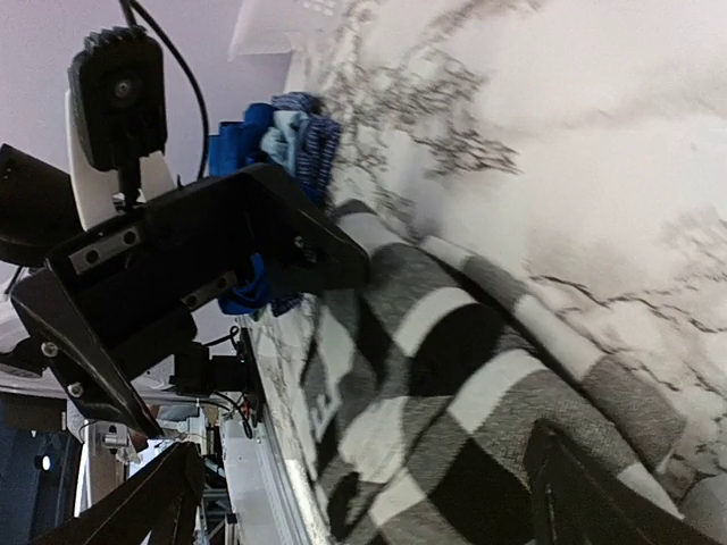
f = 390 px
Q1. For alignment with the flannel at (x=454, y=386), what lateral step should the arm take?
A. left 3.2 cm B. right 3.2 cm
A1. B.

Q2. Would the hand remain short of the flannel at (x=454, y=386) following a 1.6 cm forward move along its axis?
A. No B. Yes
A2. B.

